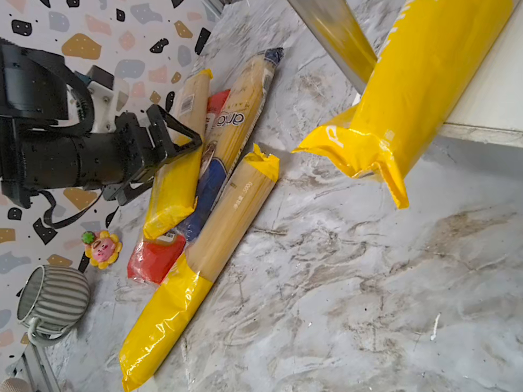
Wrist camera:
**Estimate the camera's range to the spaghetti bags located at (178, 301). A rough figure will do.**
408 millimeters.

**I need the length of the spaghetti bags located at (178, 301). A rough figure will do.**
287 millimeters.

**The tabletop located at (406, 357) to the spaghetti bags located at (178, 301), how far? A rough figure will do.**
259 millimeters.

